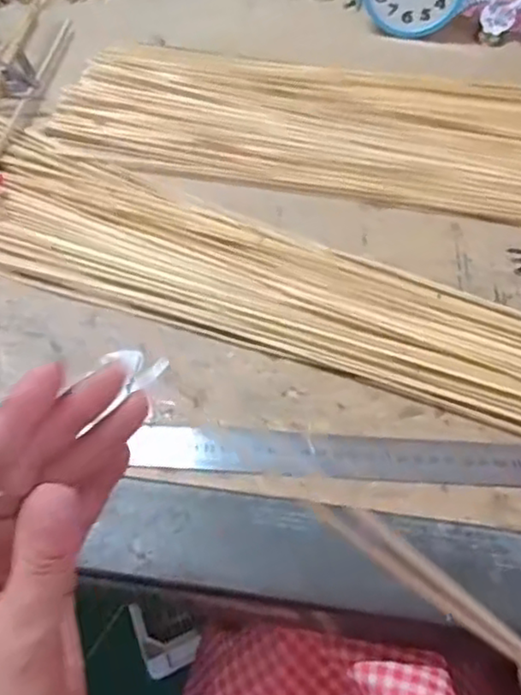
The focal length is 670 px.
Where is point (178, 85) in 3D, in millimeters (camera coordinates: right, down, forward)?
(-82, -262, 638)

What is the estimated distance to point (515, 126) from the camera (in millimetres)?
593

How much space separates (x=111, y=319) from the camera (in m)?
0.492

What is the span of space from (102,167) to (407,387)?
1.101 feet

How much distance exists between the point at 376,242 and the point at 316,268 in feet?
0.219

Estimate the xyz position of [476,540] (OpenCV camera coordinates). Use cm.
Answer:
(12.2, 10.7, 39.2)

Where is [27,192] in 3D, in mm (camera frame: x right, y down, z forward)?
(-204, -136, 571)

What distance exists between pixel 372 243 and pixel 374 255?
0.045 ft

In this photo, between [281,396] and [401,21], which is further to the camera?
[401,21]

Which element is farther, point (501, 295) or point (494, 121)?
point (494, 121)

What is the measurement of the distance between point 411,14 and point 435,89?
17.6cm

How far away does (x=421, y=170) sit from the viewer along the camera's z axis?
1.896 ft

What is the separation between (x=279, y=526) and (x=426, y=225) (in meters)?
0.283

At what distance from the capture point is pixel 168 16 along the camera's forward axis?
31.26 inches

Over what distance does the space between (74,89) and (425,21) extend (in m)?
0.408

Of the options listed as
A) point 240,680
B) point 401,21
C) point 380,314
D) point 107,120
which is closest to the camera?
point 240,680

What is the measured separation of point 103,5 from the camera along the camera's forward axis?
0.800 meters

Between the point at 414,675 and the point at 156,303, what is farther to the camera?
the point at 156,303

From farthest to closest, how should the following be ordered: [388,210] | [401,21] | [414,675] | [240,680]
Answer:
[401,21]
[388,210]
[240,680]
[414,675]

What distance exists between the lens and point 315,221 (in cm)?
55.6

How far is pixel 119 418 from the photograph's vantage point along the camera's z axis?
0.897 ft

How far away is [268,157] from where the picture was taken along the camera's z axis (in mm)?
590

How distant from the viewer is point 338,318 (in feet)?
1.581
